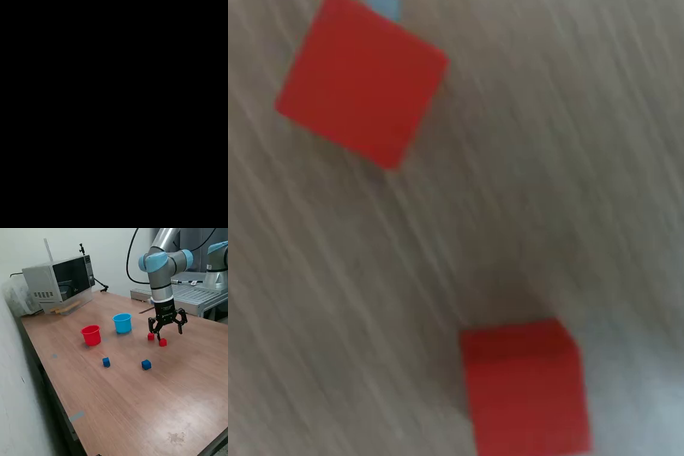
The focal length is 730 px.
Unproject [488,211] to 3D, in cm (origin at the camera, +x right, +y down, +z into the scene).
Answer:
(0.8, -0.4, 17.6)

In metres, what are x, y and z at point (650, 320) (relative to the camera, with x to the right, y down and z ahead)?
(0.050, 0.024, 0.183)

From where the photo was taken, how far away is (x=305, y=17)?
0.17 metres

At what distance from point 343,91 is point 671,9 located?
80 mm

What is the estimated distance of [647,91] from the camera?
0.568ft

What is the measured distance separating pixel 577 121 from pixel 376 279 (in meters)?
0.06

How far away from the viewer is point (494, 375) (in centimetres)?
15.7

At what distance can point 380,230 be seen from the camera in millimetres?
176

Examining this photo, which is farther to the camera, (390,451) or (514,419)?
(390,451)

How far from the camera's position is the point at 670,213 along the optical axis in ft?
0.59

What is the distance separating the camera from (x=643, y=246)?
0.589ft

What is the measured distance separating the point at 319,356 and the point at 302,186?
0.04 m

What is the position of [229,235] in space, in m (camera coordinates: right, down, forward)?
(-0.052, 0.002, 0.174)

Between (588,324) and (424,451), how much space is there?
53 mm

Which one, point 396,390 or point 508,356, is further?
point 396,390

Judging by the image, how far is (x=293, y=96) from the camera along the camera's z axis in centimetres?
14.5

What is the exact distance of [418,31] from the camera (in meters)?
0.17

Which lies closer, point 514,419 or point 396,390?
point 514,419

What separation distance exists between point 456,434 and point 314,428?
0.115ft

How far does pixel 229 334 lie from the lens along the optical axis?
17.8 cm
